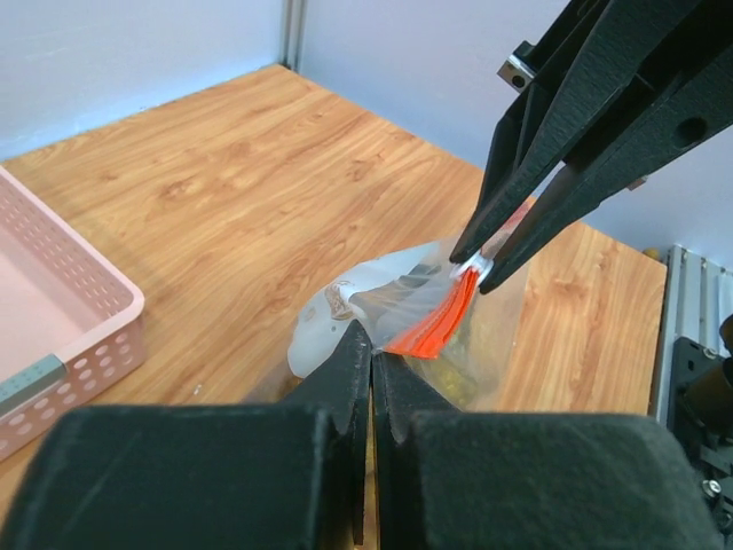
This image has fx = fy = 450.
the white slider z-depth (inches): 6.5
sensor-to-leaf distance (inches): No leaf in this image
